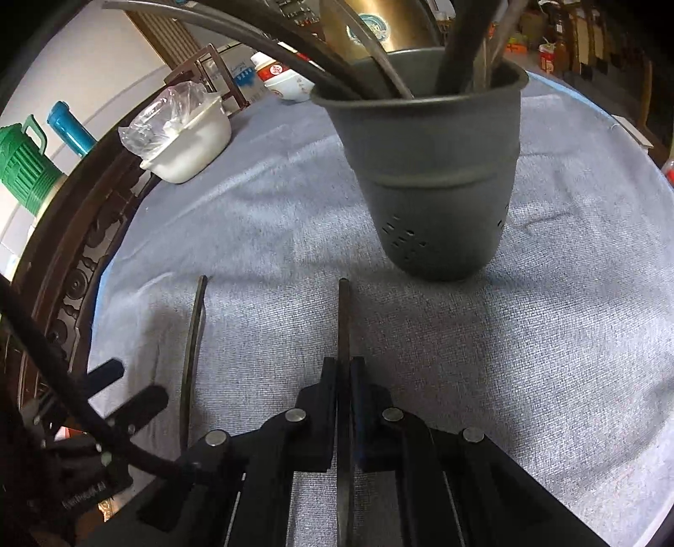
> What is the Euclidean distance between the grey utensil holder at pixel (438, 176) and the point at (339, 211)?
It comes to 4.5 in.
> Which lies at the greater depth: the point at (339, 211) or the grey utensil holder at pixel (438, 176)?
The point at (339, 211) is further.
> Estimate depth: the point at (503, 393).
Roughly 3.7 in.
> Please tell me whether the point at (185, 300) or the point at (432, 216) is farther from the camera.
The point at (185, 300) is farther.
